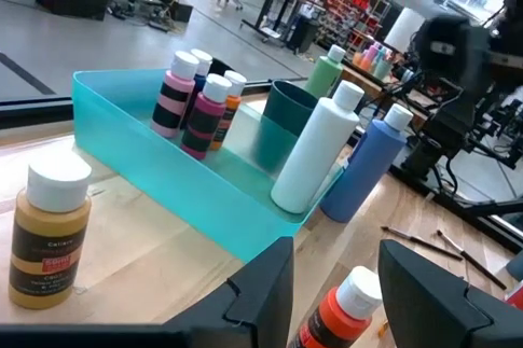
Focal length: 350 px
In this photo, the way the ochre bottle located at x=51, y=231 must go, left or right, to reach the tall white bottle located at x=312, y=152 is right.
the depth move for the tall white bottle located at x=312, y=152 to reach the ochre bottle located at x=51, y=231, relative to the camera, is closer
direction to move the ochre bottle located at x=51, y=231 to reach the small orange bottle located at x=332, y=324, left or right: right
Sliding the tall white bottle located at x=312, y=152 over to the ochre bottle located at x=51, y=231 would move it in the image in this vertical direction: down.
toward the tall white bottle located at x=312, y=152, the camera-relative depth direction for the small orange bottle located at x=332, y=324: farther
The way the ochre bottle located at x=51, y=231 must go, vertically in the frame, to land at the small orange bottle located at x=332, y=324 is down.
